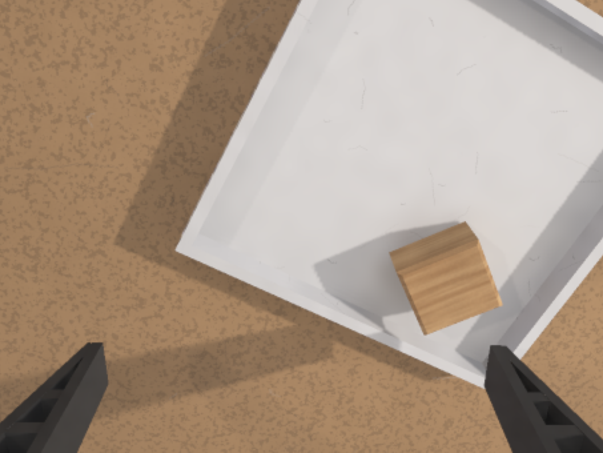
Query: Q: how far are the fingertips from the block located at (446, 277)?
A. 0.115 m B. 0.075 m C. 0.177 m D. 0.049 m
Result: D
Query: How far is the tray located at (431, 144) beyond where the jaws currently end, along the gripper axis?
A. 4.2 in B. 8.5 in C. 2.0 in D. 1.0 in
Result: D
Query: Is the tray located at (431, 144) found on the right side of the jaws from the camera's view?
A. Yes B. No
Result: A
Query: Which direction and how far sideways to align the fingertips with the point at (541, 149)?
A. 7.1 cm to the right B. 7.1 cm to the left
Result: A
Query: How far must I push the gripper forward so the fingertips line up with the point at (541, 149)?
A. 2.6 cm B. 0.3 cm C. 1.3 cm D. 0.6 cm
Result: A
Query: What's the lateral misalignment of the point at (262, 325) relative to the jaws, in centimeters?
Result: 1.2 cm to the left
